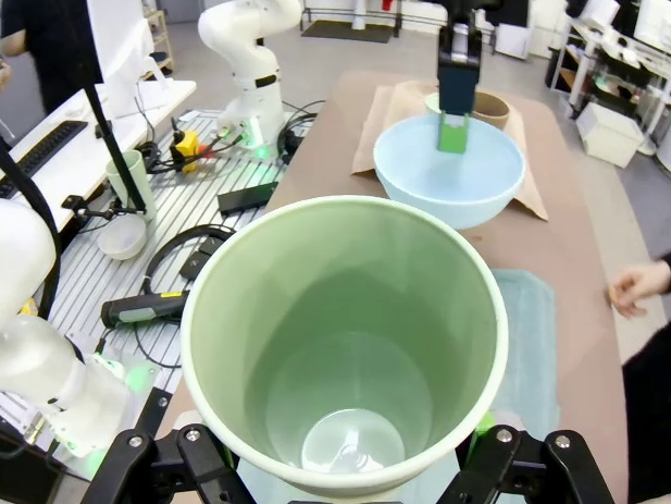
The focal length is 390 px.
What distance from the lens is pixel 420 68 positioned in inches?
120.88

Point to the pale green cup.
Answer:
(345, 341)

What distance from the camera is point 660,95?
2.11 metres

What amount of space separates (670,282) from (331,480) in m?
0.68

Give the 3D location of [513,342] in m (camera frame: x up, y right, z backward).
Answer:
(-0.119, 0.236, -0.477)

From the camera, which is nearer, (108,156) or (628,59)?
(108,156)

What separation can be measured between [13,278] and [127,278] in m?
0.45

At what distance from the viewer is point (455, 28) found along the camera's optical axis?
232 millimetres

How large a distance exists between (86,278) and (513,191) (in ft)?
2.73

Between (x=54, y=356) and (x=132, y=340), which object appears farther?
(x=132, y=340)

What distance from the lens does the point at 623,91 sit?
7.190 feet

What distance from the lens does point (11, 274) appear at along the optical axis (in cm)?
30.1

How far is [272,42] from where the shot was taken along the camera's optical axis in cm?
348.3

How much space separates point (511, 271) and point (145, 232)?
70.0 cm

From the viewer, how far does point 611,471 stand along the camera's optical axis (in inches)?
13.90

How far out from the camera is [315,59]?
3.16 meters

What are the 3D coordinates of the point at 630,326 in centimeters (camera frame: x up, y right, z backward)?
(-33.3, 135.7, -144.0)

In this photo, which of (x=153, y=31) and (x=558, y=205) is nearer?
(x=558, y=205)
